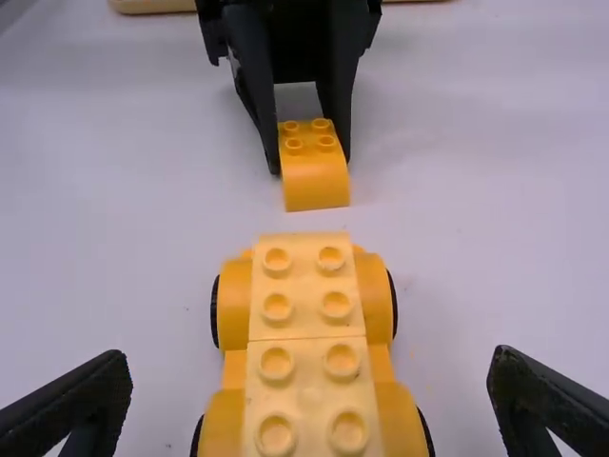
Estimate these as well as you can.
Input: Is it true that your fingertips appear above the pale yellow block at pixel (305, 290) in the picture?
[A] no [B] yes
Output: [A] no
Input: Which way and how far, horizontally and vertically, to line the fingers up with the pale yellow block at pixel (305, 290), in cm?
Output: 0.1 cm to the left / 1.0 cm up.
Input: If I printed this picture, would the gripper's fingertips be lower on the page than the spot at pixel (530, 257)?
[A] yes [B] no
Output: [A] yes
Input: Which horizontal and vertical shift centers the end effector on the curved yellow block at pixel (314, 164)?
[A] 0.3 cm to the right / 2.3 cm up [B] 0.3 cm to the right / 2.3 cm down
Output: [A] 0.3 cm to the right / 2.3 cm up
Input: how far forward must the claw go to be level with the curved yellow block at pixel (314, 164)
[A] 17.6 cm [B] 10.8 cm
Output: [B] 10.8 cm
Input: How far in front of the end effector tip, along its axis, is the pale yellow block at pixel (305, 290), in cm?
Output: 2.1 cm.
